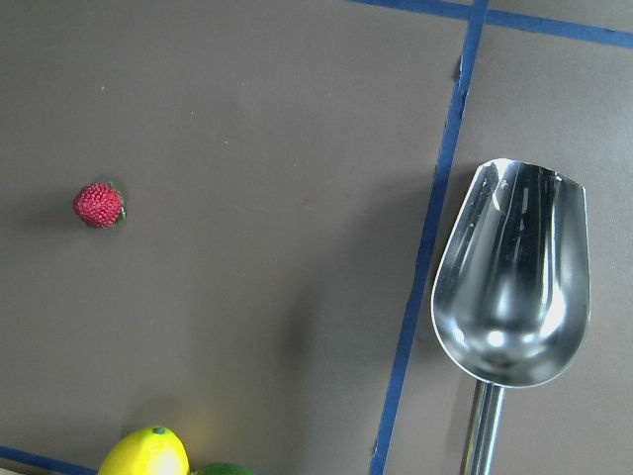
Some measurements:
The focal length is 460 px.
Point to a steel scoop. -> (509,287)
